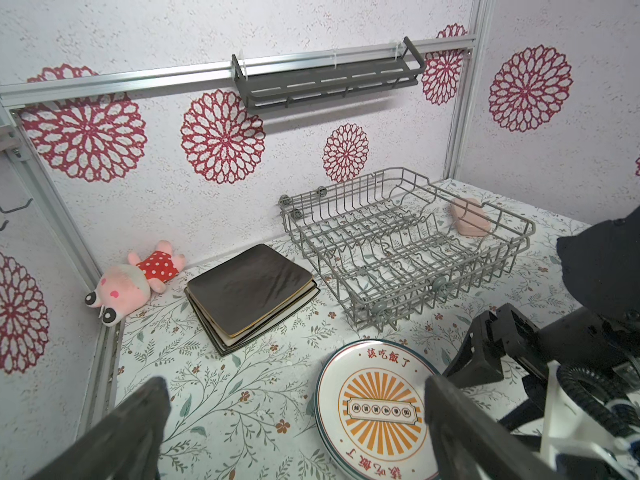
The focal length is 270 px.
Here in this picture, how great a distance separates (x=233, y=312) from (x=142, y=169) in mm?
387

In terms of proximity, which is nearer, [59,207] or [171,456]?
[171,456]

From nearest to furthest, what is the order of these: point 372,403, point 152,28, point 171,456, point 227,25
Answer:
1. point 171,456
2. point 372,403
3. point 152,28
4. point 227,25

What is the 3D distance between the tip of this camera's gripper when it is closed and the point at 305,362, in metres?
0.394

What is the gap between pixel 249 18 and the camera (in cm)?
57.3

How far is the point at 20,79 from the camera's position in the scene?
434 mm

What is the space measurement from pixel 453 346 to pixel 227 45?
2.361 feet

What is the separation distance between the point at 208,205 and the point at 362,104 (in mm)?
523

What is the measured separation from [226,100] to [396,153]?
585 mm

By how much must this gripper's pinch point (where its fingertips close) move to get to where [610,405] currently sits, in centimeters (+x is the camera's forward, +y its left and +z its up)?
(10.6, -20.5, -5.4)

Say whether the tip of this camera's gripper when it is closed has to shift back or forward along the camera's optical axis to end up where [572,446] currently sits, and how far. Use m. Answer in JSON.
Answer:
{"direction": "forward", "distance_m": 0.081}

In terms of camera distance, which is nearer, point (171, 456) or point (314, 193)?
point (171, 456)

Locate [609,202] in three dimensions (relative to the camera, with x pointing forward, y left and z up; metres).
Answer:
(0.748, -0.733, 0.090)

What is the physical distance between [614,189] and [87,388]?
1245mm

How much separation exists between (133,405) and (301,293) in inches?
18.22

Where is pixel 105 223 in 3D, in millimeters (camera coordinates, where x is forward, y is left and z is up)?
(590, 503, 36)

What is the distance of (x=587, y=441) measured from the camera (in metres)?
0.178

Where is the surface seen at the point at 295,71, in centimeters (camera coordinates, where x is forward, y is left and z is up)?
(64.3, 6.1, 38.2)

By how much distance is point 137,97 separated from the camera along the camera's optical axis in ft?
1.741

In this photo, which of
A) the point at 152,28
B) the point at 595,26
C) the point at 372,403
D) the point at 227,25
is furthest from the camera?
the point at 595,26

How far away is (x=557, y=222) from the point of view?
758mm

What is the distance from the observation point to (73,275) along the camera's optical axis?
551 millimetres

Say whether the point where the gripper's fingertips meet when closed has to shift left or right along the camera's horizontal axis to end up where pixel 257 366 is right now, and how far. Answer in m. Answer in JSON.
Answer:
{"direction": "left", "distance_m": 0.101}

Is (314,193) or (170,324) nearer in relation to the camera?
(170,324)

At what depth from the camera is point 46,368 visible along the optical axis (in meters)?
0.395

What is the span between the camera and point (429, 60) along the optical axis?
0.854m

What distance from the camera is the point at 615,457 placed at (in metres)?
0.179
